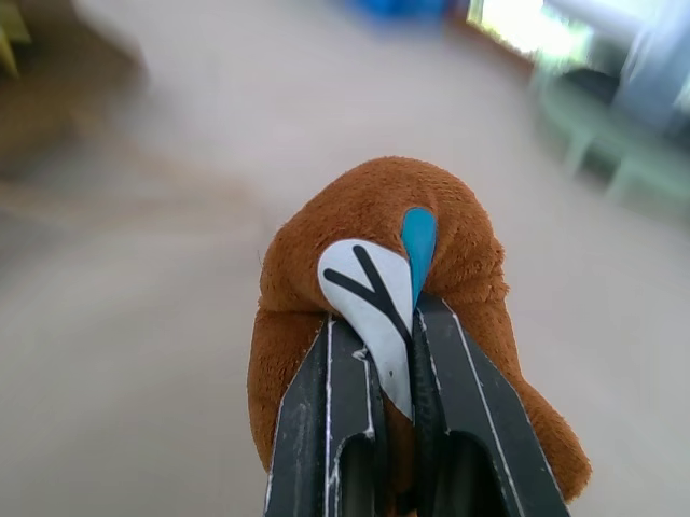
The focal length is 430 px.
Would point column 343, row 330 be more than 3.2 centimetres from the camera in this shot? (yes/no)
Yes
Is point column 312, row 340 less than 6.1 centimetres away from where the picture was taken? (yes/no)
No
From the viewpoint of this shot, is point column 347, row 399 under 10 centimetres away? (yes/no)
Yes
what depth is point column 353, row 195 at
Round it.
Approx. 9 centimetres
